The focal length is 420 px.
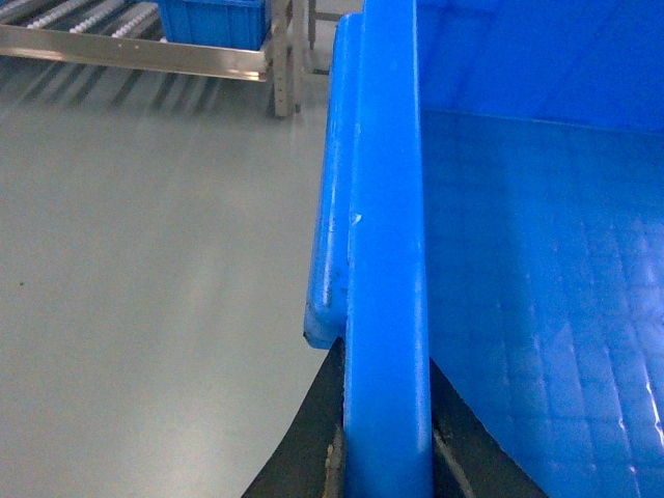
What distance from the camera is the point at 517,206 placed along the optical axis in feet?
0.931

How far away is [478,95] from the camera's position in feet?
0.948

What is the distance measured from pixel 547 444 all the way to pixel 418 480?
0.625 ft

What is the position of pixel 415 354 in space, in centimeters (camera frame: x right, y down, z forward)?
(1.3, 1.7, 7.5)

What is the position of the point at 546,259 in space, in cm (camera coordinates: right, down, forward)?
(13.3, 0.1, 27.2)

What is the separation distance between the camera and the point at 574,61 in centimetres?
25.9

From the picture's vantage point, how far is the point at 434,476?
74mm

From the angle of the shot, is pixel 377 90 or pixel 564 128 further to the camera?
pixel 564 128

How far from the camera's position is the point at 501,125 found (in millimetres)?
308

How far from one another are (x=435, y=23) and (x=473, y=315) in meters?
0.169

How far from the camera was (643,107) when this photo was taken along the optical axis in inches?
11.79

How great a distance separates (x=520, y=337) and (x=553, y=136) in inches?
6.31

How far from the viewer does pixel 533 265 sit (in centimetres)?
26.9

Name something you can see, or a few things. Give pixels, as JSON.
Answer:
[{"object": "blue box", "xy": [213, 21]}]

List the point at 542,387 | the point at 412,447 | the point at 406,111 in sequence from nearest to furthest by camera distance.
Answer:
1. the point at 412,447
2. the point at 406,111
3. the point at 542,387

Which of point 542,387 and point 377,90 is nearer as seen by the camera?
point 377,90

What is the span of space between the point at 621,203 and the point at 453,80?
148mm

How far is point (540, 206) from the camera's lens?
0.287 meters
